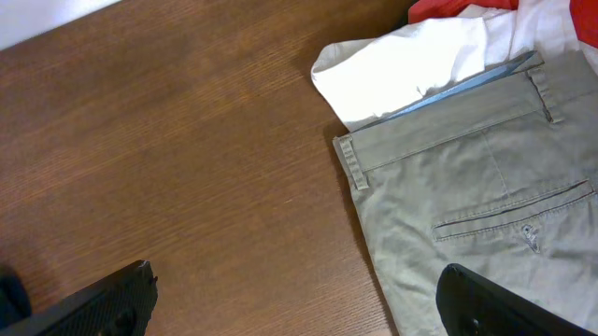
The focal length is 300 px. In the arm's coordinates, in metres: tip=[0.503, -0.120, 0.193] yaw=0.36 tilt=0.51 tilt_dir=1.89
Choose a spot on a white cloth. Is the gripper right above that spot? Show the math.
White cloth: at (377, 74)
Going straight down, the gripper lands at: (292, 220)
Offset right in the picture ≈ 0.073 m
Offset up in the picture ≈ 0.133 m
Picture right, in the arm's axes = (cos(yaw), sin(yaw)) = (cos(0.36), sin(0.36)) = (0.936, 0.352)
Picture up, in the arm's axes = (-sin(yaw), cos(yaw)) = (-0.352, 0.936)
Move = offset right × picture right + offset up × picture up = 0.073 × (0.936, 0.352) + 0.133 × (-0.352, 0.936) = (0.022, 0.150) m
New position = tip + move = (0.503, -0.120) + (0.022, 0.150) = (0.525, 0.030) m
Distance to move = √(0.022² + 0.150²) = 0.152 m
Lined up (within 0.02 m)? 0.152 ≥ 0.02, so no
